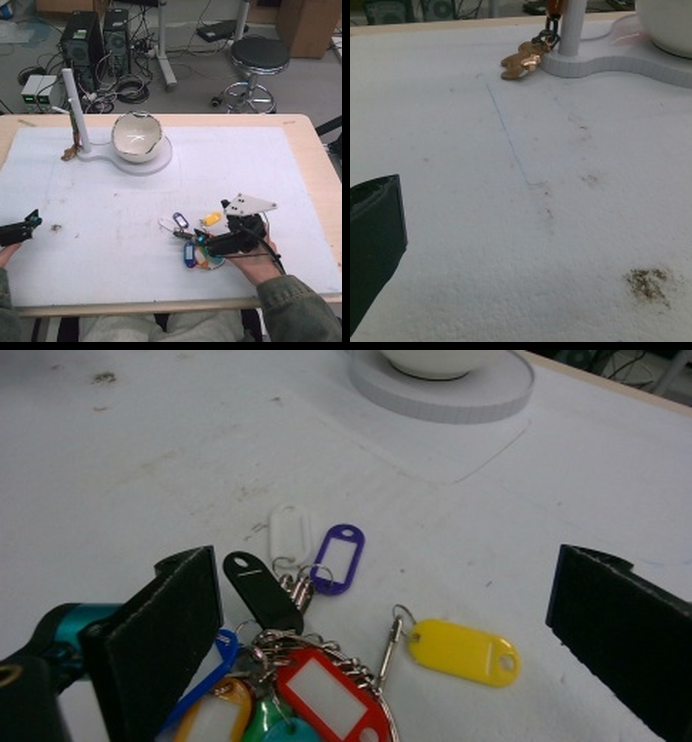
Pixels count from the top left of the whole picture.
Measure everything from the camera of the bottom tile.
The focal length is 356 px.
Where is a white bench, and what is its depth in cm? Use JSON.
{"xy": [161, 455], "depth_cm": 24.0}
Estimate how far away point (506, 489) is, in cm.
23.0
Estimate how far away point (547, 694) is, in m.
0.147
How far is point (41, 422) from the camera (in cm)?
26.1
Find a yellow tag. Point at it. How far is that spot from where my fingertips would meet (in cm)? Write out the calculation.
Where the fingertips would meet: at (373, 565), depth ≈ 11.2 cm
Yellow tag: at (464, 651), depth ≈ 15.2 cm
Forward = object depth - fingertip depth = 15.2 - 11.2 = 4.0 cm
Right of the fingertips ≈ 4.2 cm
Down from the fingertips ≈ 3.9 cm
Distance = √(forward² + right² + down²) = √(4.0² + 4.2² + 3.9²) = 7.0 cm
